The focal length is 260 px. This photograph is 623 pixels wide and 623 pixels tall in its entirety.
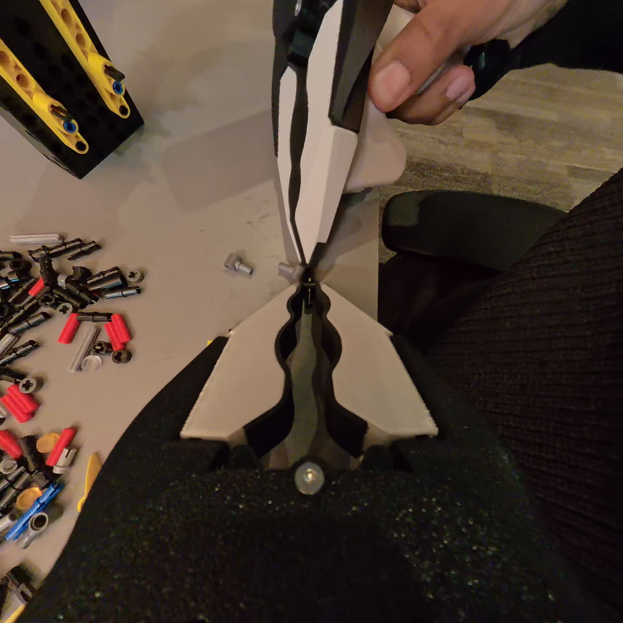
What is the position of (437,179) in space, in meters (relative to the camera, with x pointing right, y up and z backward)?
(0.532, 0.558, -1.104)

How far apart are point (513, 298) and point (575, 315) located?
0.098 feet

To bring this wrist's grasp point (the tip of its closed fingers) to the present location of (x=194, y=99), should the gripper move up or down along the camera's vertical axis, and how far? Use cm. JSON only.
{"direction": "up", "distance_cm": 13.3}

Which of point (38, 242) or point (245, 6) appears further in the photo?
point (245, 6)

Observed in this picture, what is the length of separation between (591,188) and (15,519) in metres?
1.86

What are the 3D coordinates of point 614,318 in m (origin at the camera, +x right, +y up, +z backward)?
(0.132, -0.003, -0.114)

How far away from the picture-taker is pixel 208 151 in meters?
0.17

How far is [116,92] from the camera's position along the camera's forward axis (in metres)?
0.13

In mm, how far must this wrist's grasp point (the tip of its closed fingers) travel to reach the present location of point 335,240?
37

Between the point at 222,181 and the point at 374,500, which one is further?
the point at 222,181

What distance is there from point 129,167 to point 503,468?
0.744 feet

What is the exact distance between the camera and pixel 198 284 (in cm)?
15.1

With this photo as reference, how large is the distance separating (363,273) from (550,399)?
11.1cm

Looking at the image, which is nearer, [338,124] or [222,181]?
[338,124]

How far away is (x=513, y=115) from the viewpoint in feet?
4.07

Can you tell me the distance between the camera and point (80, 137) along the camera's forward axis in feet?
0.46

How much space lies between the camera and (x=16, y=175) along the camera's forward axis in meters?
0.15

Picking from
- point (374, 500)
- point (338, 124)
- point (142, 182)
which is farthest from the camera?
point (142, 182)

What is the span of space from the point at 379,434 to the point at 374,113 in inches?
5.44

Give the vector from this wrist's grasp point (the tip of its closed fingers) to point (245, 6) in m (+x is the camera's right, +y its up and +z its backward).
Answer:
(-0.053, 0.229, -0.056)

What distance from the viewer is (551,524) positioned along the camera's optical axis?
0.351ft

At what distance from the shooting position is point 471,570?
4.1 cm

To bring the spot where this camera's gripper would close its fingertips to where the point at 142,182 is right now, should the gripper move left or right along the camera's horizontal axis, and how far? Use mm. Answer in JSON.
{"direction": "left", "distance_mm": 105}

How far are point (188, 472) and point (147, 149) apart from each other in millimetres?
196

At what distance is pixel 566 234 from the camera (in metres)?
0.14

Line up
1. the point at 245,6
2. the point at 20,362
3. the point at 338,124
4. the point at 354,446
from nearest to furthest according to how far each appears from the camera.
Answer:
the point at 354,446
the point at 338,124
the point at 20,362
the point at 245,6

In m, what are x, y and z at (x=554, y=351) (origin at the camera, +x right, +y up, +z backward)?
(0.119, -0.020, -0.128)
